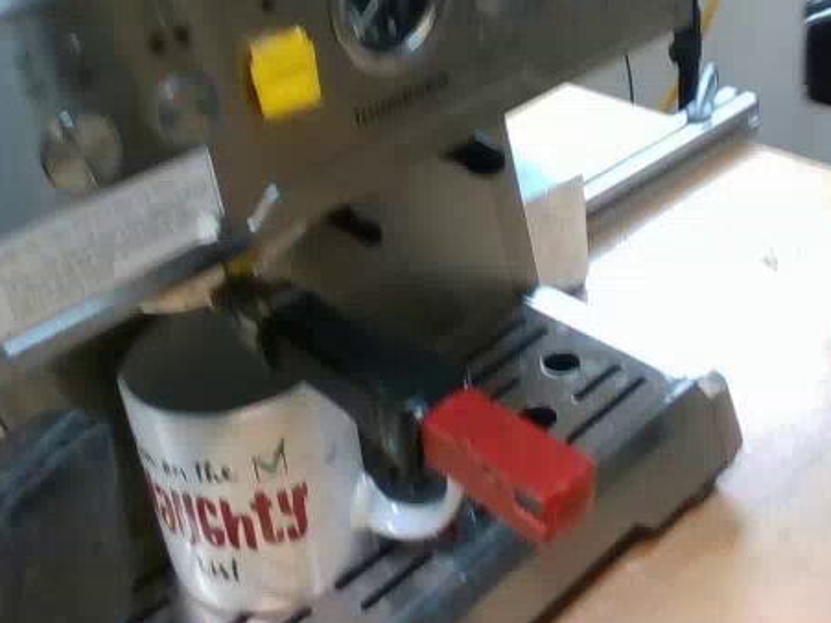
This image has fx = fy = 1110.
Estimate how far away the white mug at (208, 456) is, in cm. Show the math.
Actual size ~ 11.1 cm
Edge pixels: (119, 391), (352, 560)
Size in the image = sqrt((352 - 119)**2 + (560 - 391)**2) = 288 px
Depth = focal length * actual size / size in the image = 1110 * 11.1 / 288 = 42.8 cm
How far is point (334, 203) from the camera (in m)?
0.34
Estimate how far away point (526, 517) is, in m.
0.28
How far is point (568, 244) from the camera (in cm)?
67.5
